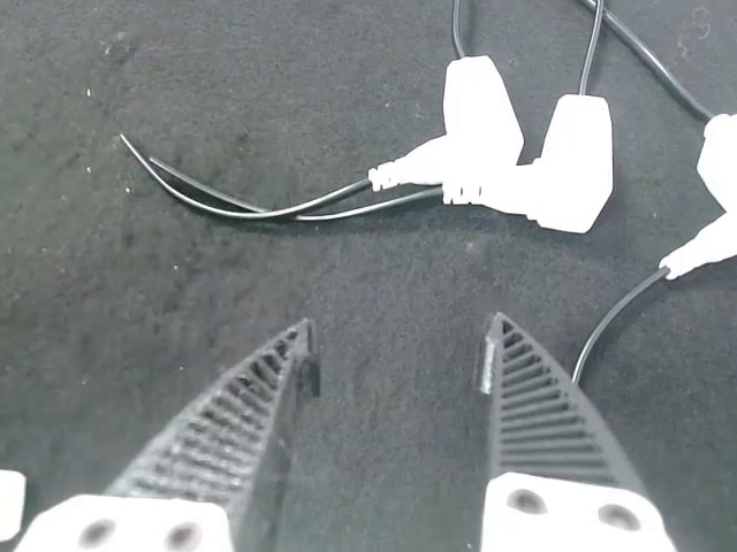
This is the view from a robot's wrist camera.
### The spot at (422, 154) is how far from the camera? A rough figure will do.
20cm.

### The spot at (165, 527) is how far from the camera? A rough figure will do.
7cm.

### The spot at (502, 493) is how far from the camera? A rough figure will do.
8cm.

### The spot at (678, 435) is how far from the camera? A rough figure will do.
17cm.

